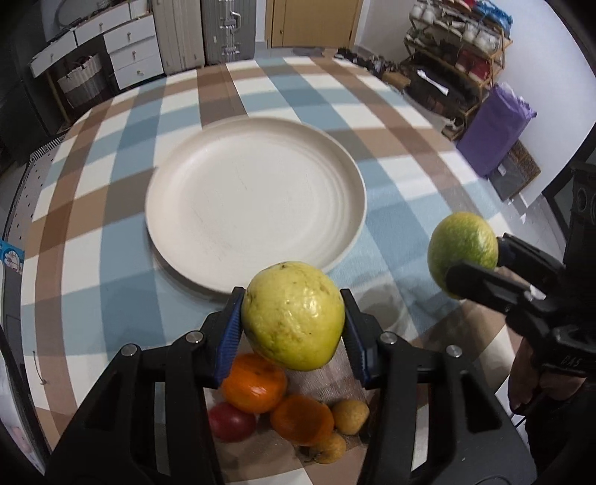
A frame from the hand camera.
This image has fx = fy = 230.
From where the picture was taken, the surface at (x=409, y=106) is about 14.3 in away.
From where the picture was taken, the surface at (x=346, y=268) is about 7.4 in away.
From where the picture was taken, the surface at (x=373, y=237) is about 8.1 in away.
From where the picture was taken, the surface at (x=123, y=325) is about 5.6 in away.
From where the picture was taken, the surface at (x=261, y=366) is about 4.7 in away.
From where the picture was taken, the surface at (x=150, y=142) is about 9.7 in away.
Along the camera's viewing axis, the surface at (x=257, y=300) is 3.6 in out.
